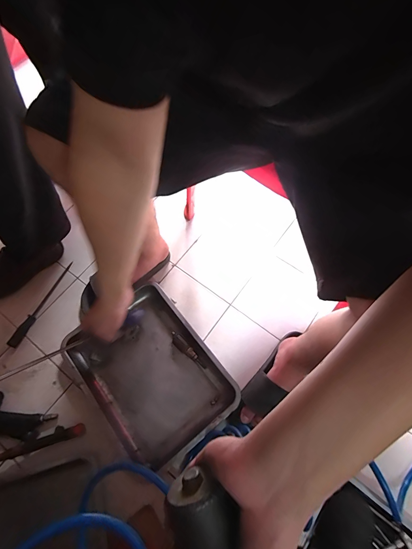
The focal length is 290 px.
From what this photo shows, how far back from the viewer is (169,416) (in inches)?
28.06

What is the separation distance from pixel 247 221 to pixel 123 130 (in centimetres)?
67.2

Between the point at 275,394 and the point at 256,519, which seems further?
the point at 275,394

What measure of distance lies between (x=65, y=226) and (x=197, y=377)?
1.778ft

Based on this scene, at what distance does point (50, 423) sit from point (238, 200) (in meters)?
0.793

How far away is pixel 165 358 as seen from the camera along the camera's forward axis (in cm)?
77.1

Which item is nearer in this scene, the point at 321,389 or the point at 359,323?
the point at 321,389

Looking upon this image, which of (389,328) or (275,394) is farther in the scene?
(275,394)

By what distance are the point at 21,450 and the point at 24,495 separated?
93 mm

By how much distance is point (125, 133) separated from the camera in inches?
11.19

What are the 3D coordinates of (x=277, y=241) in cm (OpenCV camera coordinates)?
(21.8, -9.9, 89.5)

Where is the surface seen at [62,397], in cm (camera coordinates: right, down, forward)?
(-35.8, 30.8, 73.6)

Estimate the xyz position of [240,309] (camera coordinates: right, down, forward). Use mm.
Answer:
(97, 97, 814)

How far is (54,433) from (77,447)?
0.230 feet

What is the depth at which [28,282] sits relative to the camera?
858 mm

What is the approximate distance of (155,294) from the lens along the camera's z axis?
0.829 m

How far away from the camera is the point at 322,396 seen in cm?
21.1

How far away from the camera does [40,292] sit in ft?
2.748

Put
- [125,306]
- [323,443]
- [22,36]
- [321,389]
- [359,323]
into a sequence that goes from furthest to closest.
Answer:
1. [22,36]
2. [125,306]
3. [359,323]
4. [321,389]
5. [323,443]

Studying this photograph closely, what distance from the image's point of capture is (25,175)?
1.958 feet

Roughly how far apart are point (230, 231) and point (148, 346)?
41.7 cm

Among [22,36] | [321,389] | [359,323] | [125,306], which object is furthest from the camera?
[22,36]

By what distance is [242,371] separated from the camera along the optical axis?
2.390ft
